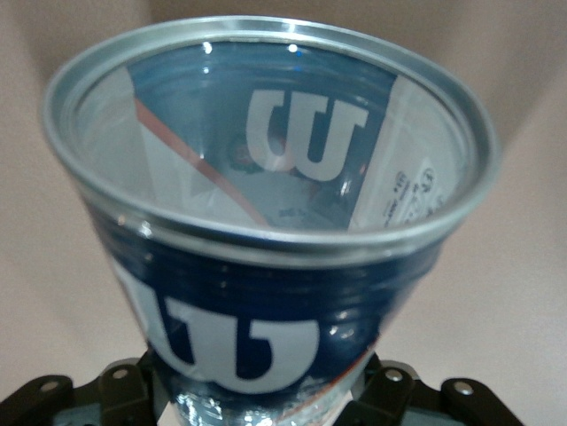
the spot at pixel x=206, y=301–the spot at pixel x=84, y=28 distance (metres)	0.081
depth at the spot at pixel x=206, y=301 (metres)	0.101
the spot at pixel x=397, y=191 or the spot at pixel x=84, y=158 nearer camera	spot at pixel x=84, y=158
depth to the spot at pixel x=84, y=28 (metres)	0.089
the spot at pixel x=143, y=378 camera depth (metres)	0.107
